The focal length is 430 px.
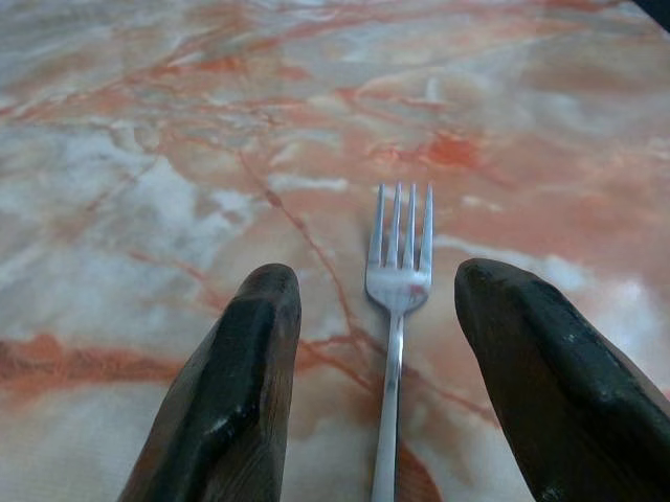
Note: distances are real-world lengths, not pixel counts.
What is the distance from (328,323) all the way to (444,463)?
5.4cm

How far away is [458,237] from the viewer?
166mm

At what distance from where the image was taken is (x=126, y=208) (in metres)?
0.187

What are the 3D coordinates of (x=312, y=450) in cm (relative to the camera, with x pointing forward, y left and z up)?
(11.4, 0.6, -5.5)

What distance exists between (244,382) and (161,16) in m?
0.406

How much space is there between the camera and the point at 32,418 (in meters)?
0.122

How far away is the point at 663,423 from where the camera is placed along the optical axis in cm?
5.4

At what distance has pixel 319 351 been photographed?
0.444 feet

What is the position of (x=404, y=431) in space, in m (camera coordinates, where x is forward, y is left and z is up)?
(0.115, -0.019, -0.051)

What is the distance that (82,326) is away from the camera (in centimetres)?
14.4

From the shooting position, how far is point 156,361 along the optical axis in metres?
0.134

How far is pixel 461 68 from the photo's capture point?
0.273 metres

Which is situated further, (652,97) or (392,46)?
(392,46)

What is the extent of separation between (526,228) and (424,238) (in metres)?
0.044

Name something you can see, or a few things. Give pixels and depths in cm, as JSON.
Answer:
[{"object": "silver fork", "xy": [397, 314], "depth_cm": 13.8}]

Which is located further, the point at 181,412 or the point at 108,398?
the point at 108,398

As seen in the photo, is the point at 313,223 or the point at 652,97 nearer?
the point at 313,223

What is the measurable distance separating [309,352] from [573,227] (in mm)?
116
